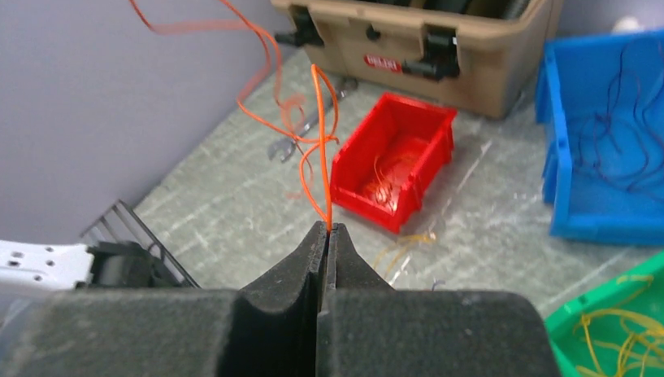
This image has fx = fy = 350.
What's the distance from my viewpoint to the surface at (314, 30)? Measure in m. 0.589 m or so.
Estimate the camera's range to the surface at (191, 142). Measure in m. The camera is 0.769 m from the surface at (191, 142).
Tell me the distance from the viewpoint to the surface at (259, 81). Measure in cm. It's about 83.1 cm away.
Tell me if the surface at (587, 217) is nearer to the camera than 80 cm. yep
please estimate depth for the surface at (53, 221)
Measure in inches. It's roughly 25.3 in from the lens.
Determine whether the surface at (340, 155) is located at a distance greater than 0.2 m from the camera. yep
